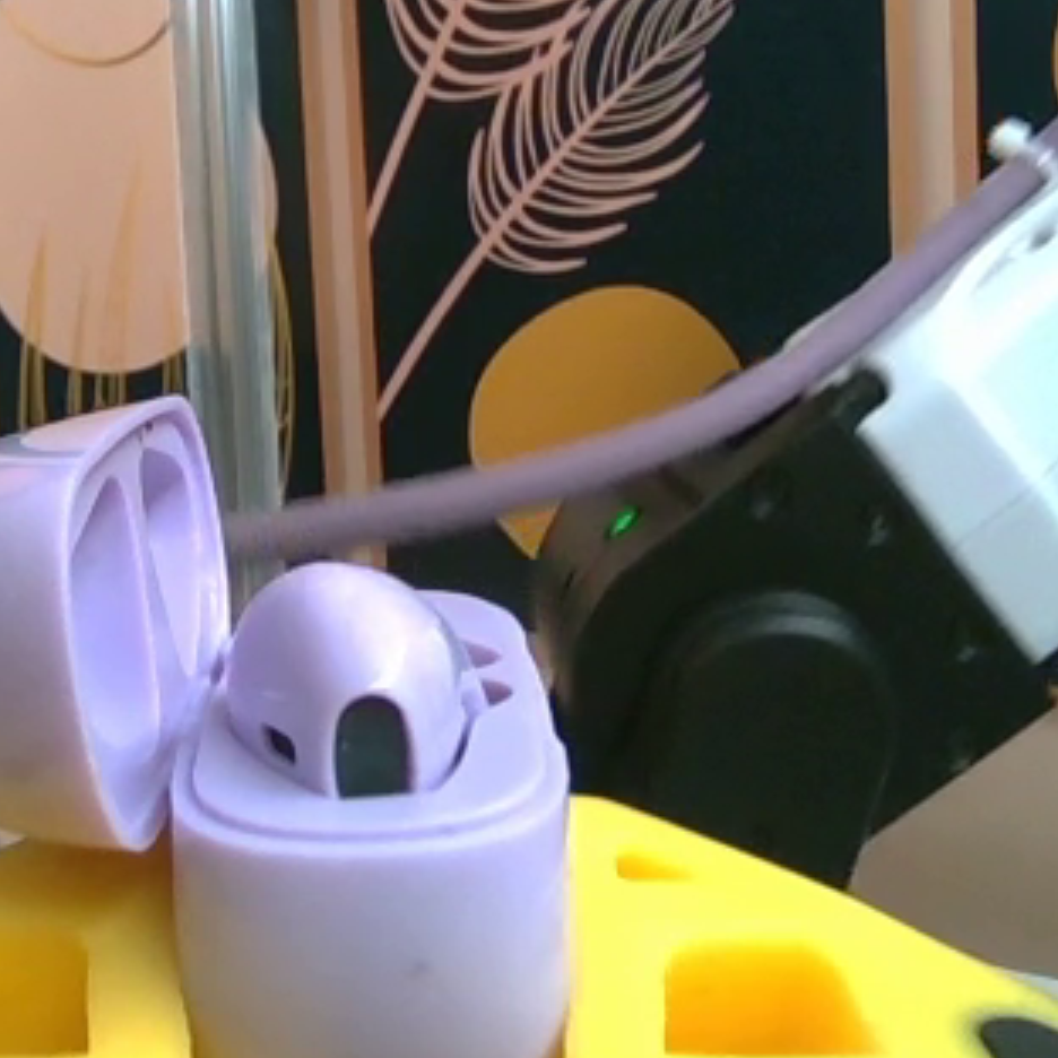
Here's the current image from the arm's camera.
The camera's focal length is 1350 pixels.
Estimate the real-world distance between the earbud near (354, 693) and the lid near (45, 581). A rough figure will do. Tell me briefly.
My estimate is 16 millimetres.

